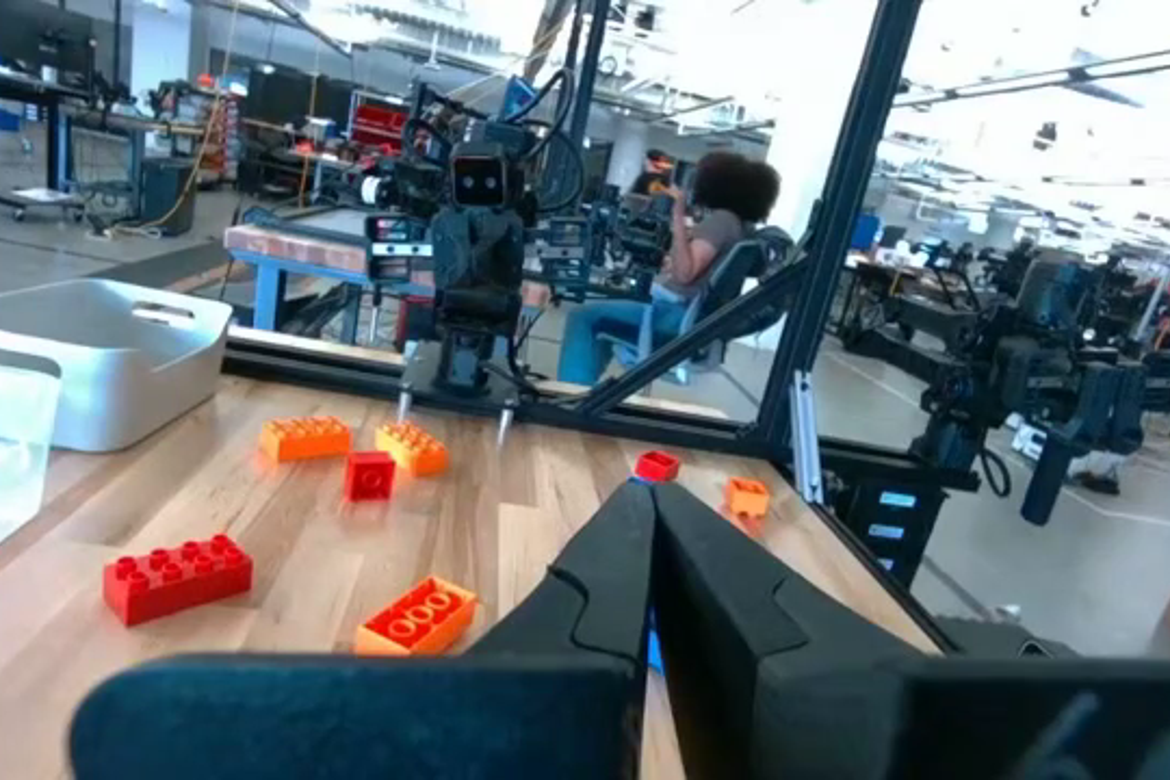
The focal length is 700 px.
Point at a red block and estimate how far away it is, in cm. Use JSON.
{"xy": [161, 583], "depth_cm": 36.1}
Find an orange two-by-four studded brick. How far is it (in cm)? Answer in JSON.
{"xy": [414, 451], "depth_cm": 59.1}
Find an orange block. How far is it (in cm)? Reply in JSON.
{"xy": [310, 436], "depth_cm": 57.5}
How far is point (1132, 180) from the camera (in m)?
4.251
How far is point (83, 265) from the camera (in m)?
3.704
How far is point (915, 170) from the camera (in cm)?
455.0
